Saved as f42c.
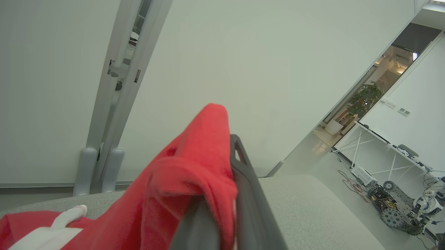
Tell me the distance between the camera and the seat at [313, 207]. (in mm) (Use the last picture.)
I'd estimate 564 mm.

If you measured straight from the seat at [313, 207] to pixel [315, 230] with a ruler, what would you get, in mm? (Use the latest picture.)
About 102 mm.

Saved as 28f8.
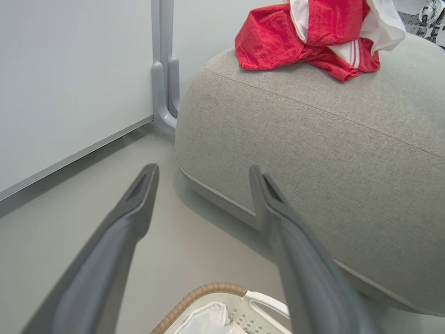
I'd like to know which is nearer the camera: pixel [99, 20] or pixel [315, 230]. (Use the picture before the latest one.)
pixel [99, 20]

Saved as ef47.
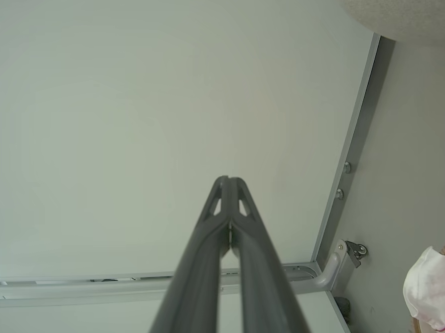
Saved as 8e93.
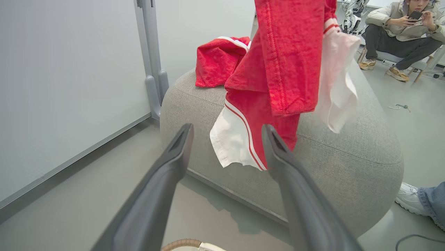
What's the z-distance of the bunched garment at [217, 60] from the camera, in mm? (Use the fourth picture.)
383 mm, roughly.

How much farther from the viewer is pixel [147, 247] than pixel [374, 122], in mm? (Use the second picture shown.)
Pixel [147, 247] sits 158 mm further back.

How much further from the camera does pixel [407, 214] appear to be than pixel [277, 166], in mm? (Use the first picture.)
Roughly 671 mm farther from the camera.

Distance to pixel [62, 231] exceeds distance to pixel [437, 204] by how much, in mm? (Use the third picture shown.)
Pixel [62, 231] sits 274 mm further back.

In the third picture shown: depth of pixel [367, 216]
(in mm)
Maybe 740 mm.

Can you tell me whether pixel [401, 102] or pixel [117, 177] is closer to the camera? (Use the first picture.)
Pretty sure it's pixel [117, 177].

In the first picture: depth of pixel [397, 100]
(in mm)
Pixel [397, 100] sits about 2548 mm away.

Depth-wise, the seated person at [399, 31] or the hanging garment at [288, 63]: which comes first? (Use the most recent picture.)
The hanging garment, it seems.

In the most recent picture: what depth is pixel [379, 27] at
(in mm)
About 1591 mm.

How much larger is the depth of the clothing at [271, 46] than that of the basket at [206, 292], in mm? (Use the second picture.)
Around 54 mm, I think.

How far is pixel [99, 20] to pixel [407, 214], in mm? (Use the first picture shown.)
It's about 3043 mm.

